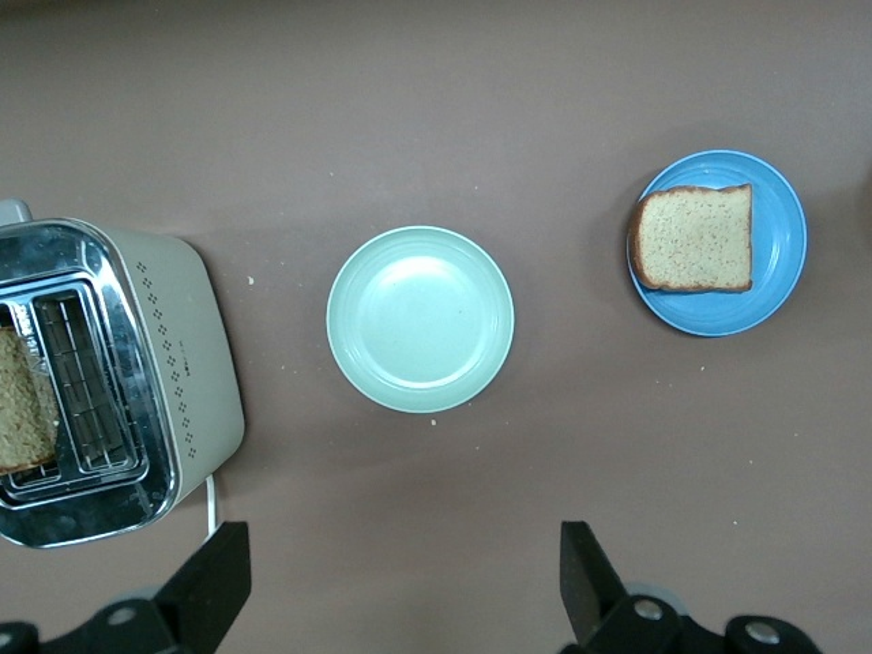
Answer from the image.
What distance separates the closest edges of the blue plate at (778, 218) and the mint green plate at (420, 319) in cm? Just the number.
13.2
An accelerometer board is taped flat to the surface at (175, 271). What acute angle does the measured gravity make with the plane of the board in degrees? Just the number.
1
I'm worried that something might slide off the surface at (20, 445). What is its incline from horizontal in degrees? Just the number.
77
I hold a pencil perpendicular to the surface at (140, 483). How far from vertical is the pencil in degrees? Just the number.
3
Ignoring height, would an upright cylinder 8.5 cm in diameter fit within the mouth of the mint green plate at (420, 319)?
yes
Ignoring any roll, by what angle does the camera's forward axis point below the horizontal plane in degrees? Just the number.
85
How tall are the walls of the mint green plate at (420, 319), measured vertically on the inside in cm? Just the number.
1.6
